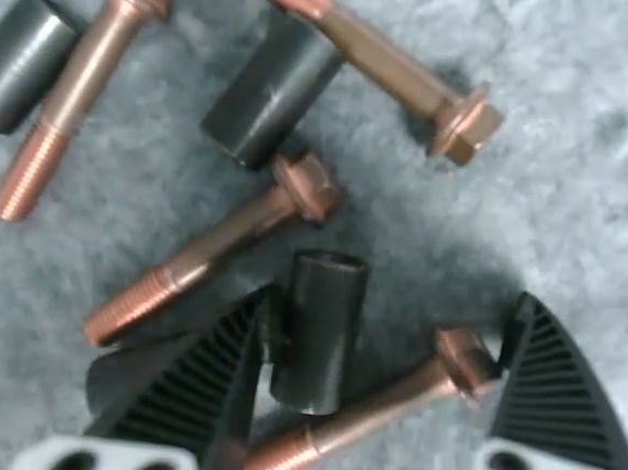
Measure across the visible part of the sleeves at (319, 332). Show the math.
Physical size ≈ 1.7 cm
Endpoints: (284, 324), (356, 341)
Size in pixels = √((356 − 284)² + (341 − 324)²) = 74 px
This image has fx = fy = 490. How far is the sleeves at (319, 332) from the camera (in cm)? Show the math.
Depth = focal length × physical size / size in pixels = 490 × 1.7 / 74 = 11.3 cm
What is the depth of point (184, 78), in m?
0.13
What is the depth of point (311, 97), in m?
0.12
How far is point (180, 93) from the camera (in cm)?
13.0
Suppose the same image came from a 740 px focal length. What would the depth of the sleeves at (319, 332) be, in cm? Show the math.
Depth = focal length × physical size / size in pixels = 740 × 1.7 / 74 = 17.0 cm
